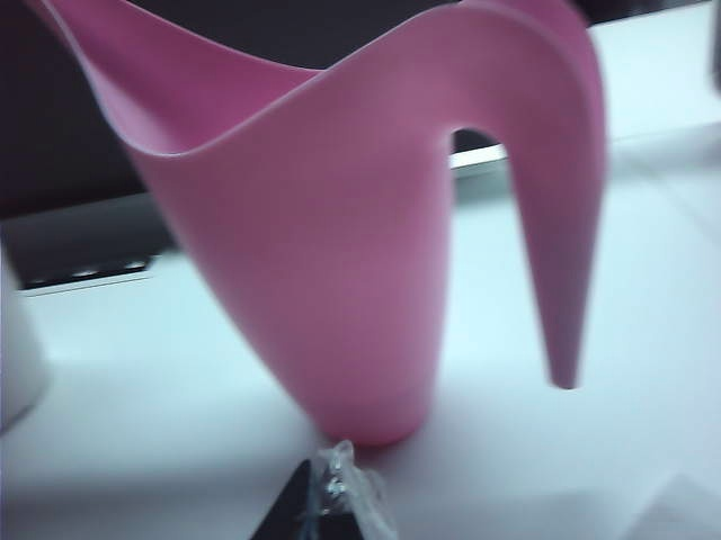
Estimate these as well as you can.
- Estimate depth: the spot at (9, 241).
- 658 millimeters
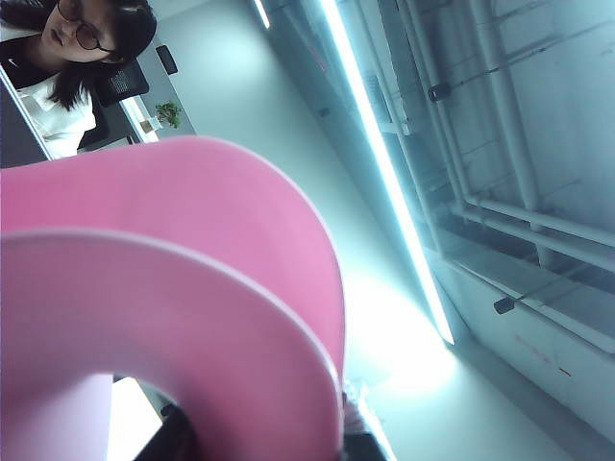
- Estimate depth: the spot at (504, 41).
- 2642 millimeters
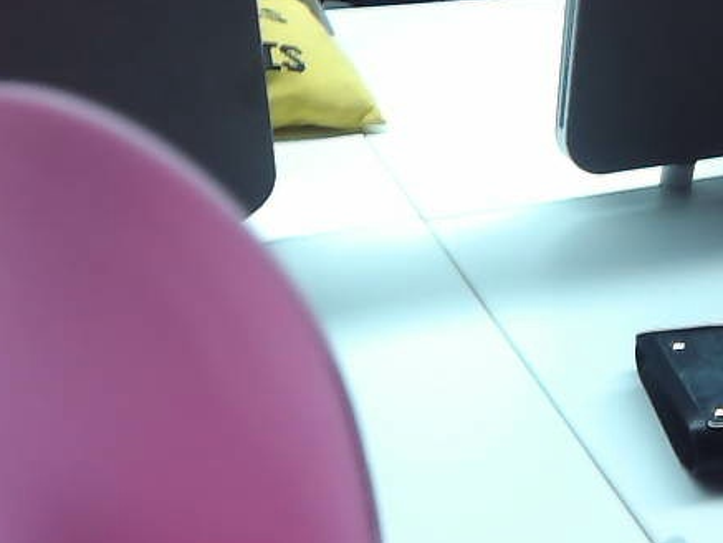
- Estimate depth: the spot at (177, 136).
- 452 millimeters
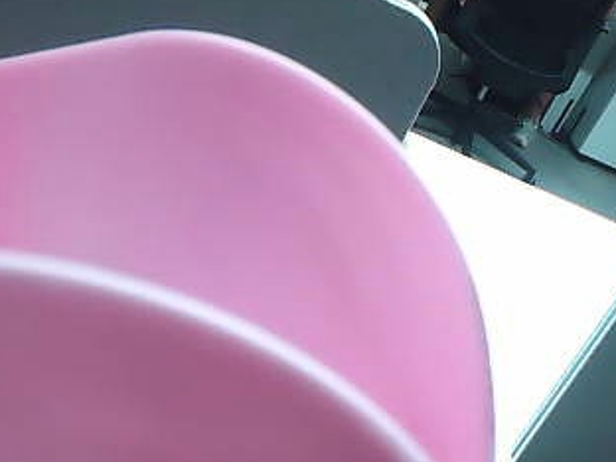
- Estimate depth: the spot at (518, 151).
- 3338 millimeters
